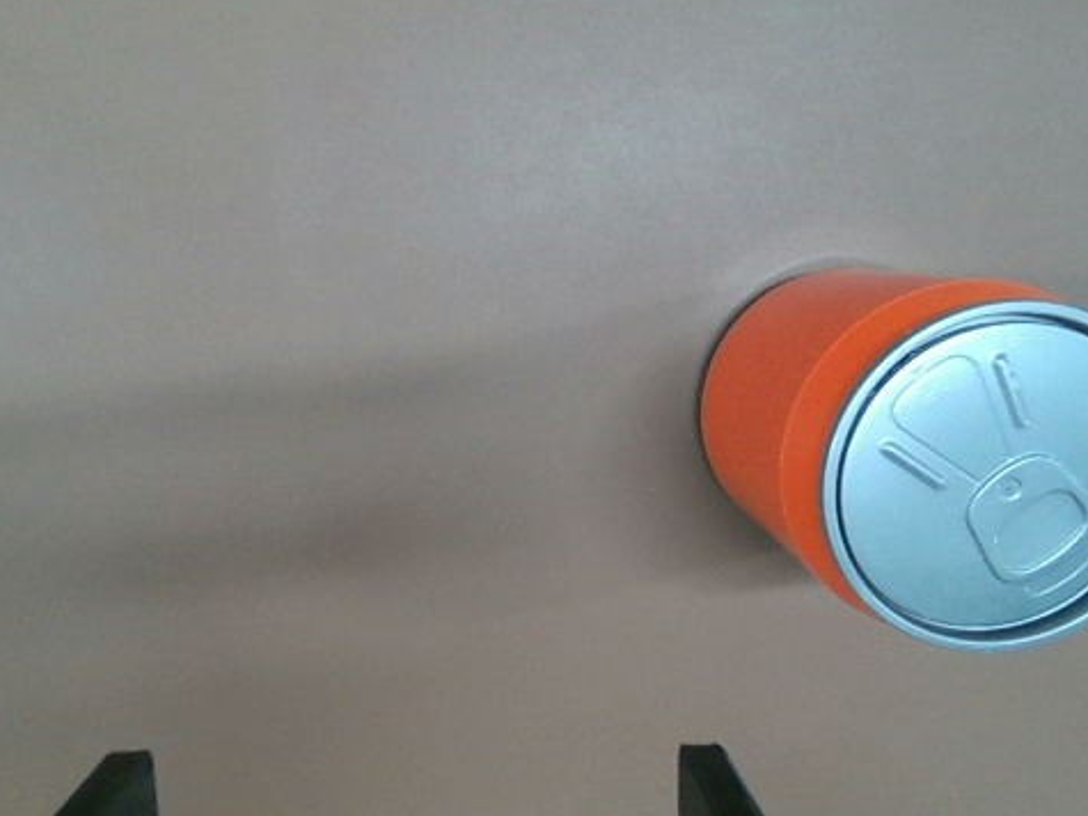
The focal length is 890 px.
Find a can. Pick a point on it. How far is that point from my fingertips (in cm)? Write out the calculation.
Where the fingertips would meet: at (418, 759), depth ≈ 16.4 cm
Can: at (963, 450), depth ≈ 39.7 cm
Forward = object depth - fingertip depth = 39.7 - 16.4 = 23.3 cm
Right of the fingertips ≈ 23.0 cm
Down from the fingertips ≈ -5.4 cm
Straight-line distance = √(forward² + right² + down²) = √(23.3² + 23.0² + (-5.4)²) = 33.2 cm
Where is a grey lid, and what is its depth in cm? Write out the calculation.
Position in the image: (1004, 477)
Edge pixels: (1005, 303), (1005, 645)
Size in the image = 645 - 303 = 342 px
Actual size ≈ 16.2 cm
Depth = focal length · actual size / size in the image = 890 · 16.2 / 342 = 42.2 cm
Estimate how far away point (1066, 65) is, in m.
0.55
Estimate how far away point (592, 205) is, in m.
0.57
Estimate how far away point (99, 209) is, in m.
0.58
